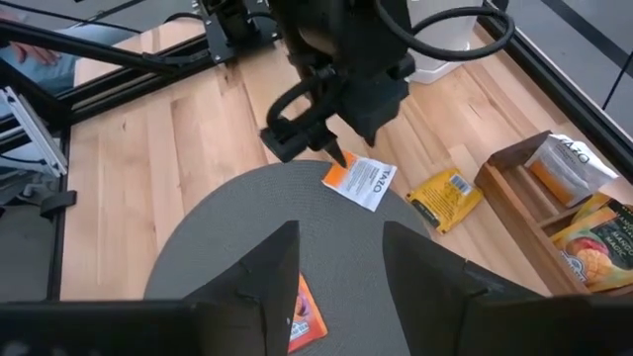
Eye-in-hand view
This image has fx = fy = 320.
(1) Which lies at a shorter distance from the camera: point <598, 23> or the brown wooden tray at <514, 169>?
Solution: the brown wooden tray at <514, 169>
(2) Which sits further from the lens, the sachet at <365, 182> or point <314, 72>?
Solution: the sachet at <365, 182>
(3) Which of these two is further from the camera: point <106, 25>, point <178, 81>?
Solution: point <106, 25>
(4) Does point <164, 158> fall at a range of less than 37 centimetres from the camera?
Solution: no
